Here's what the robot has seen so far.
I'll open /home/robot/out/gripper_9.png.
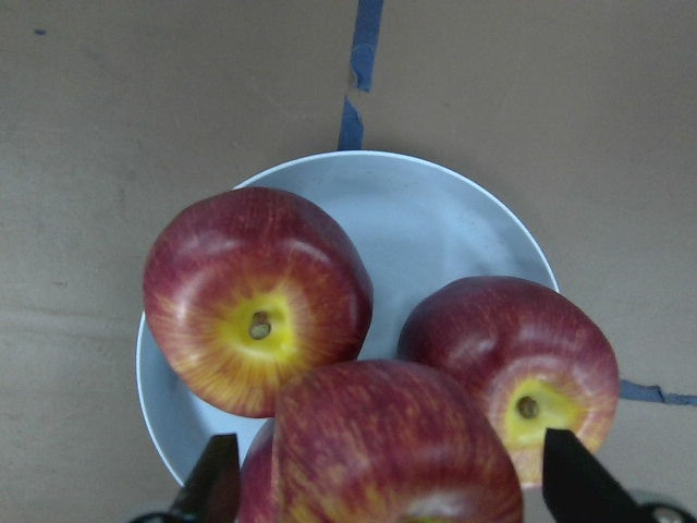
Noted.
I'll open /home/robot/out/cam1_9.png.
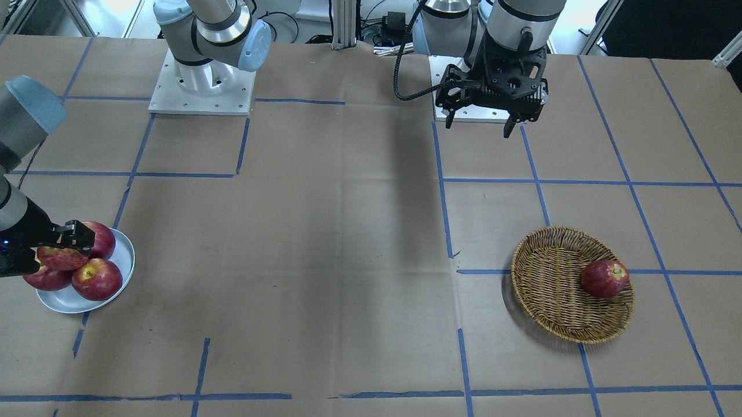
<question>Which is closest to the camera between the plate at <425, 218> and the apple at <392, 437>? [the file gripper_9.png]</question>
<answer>apple</answer>
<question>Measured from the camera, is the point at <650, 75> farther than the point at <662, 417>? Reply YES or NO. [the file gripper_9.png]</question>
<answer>NO</answer>
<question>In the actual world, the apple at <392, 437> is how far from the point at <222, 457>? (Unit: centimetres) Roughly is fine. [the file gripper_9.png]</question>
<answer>5</answer>
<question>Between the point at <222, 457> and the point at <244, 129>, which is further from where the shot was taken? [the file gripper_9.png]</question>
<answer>point at <244, 129></answer>
